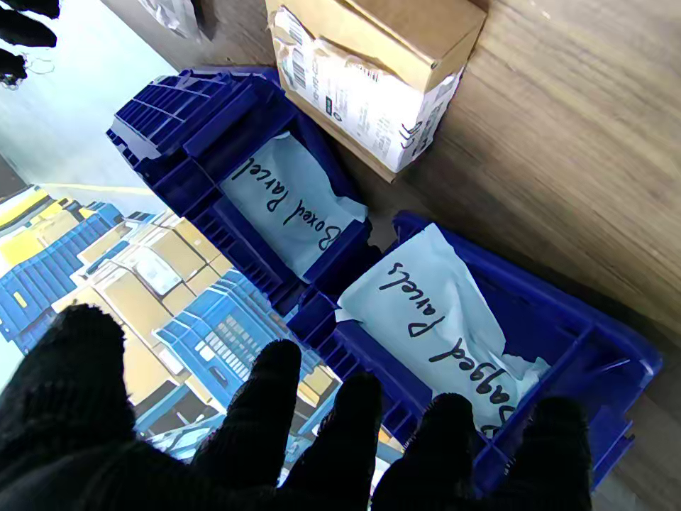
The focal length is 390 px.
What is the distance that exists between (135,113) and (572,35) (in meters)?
0.42

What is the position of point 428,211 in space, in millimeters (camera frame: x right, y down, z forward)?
(70, -35, 311)

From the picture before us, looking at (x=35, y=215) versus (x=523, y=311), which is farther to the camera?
(x=35, y=215)

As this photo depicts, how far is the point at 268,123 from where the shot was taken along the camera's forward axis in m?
0.31

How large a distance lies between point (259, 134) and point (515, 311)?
9.00 inches

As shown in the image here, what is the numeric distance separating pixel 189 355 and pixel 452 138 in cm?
44.2

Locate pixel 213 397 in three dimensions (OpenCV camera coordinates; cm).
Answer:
(-16.4, 18.2, 49.3)

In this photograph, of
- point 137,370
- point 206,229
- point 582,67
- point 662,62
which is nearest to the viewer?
point 662,62

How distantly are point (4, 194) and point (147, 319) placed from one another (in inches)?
13.62

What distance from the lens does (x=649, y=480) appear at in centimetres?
38.5

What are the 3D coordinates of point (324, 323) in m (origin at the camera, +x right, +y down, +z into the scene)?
(-0.012, 0.050, 0.282)

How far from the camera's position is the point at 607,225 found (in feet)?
0.62

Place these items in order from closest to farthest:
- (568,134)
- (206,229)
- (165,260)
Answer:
1. (568,134)
2. (206,229)
3. (165,260)

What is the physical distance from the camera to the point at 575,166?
0.18 metres

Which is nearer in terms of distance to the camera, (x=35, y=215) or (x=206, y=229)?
(x=206, y=229)

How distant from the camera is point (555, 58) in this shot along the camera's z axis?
0.15 metres

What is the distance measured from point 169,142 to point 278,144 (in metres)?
0.09

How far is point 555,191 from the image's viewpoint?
0.20m

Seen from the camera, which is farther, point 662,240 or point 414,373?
point 414,373

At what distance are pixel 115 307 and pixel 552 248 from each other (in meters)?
0.55

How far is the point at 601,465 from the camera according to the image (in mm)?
191

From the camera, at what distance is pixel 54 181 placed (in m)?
0.63

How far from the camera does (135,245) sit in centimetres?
58.6
